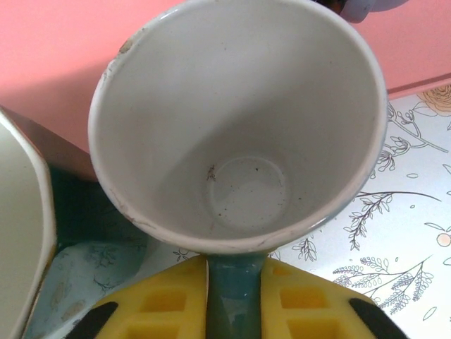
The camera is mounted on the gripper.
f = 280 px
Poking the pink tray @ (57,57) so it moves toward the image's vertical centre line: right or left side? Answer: Left.
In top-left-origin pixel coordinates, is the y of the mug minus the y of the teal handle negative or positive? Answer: Negative.
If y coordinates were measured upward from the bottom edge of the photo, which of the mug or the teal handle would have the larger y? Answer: The mug.
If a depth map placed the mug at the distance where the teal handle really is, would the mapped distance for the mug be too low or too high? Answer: Too low.
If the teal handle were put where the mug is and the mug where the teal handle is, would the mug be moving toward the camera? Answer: Yes.
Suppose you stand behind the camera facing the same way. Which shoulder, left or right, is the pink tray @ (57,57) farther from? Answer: Right.
